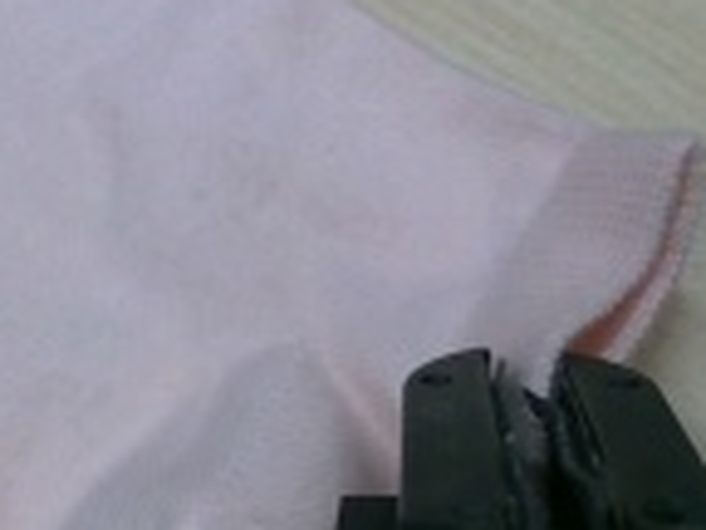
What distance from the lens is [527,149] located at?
0.367ft

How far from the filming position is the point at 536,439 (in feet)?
0.29

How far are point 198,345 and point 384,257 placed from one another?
0.069 ft

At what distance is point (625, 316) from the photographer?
0.318ft

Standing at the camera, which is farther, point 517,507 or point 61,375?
point 61,375

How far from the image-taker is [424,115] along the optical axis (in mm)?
118

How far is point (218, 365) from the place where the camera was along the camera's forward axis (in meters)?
0.11

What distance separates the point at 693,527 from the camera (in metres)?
0.07

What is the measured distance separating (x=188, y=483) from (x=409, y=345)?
24mm

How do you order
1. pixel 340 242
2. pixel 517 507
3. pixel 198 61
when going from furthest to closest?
pixel 198 61 > pixel 340 242 > pixel 517 507

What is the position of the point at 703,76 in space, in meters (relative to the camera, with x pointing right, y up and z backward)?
(0.044, 0.023, -0.133)

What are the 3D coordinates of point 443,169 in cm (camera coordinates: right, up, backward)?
(1.0, 1.0, -11.3)

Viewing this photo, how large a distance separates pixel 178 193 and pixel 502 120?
37 mm

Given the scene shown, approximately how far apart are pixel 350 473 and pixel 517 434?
1.6 cm

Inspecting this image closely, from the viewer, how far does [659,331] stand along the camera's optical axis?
0.354ft

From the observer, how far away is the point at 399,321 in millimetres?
103

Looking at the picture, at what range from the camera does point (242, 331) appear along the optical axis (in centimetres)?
10.9

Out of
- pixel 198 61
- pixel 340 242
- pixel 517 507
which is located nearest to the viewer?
pixel 517 507

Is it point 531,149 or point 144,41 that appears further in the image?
point 144,41

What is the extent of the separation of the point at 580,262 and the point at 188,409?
40 millimetres

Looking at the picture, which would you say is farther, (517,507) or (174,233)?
(174,233)

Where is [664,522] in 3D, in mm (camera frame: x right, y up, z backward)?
(22, -18, -71)
